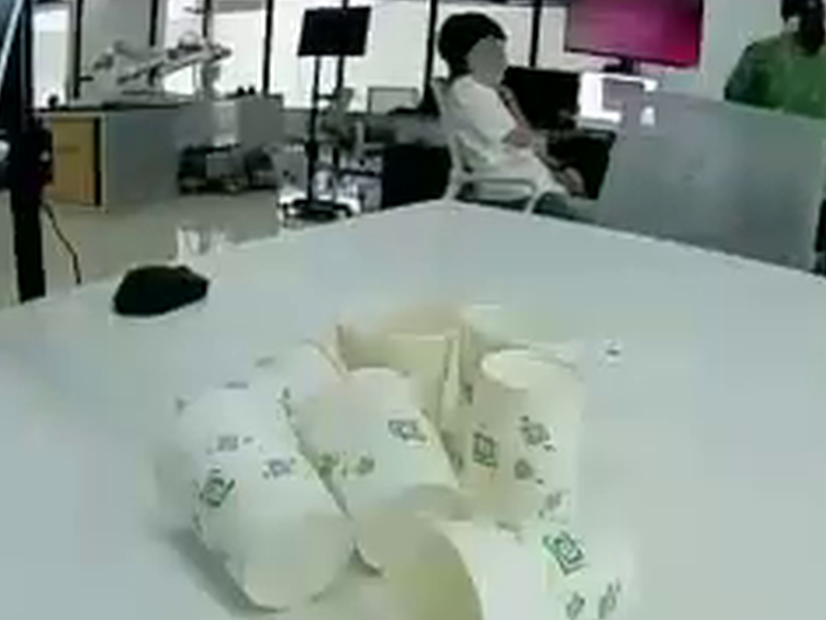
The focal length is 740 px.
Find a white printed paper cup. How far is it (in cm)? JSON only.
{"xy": [411, 345], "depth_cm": 39.2}
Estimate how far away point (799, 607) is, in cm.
31.4
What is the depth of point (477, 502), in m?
0.358
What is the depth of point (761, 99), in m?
2.163
